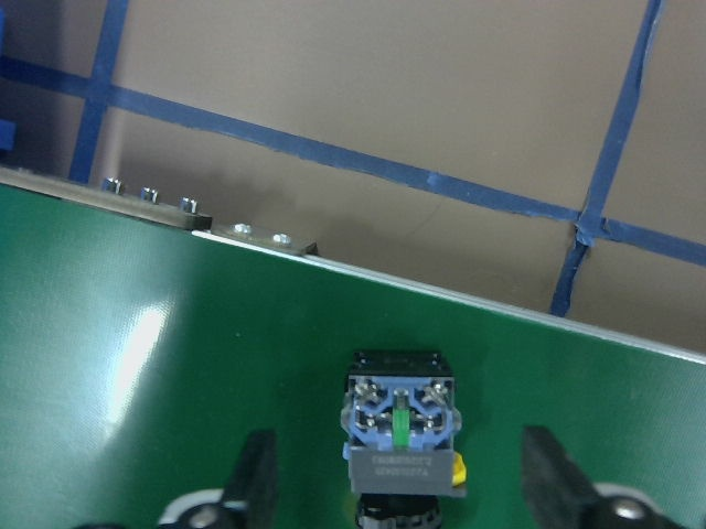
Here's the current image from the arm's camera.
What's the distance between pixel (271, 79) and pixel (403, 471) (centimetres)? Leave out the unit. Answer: 18.1
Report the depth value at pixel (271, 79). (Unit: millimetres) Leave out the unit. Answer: 241
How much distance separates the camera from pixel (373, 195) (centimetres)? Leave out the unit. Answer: 24.6
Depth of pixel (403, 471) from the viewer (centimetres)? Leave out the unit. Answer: 16.4
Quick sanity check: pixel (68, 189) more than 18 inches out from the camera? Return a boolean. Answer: False
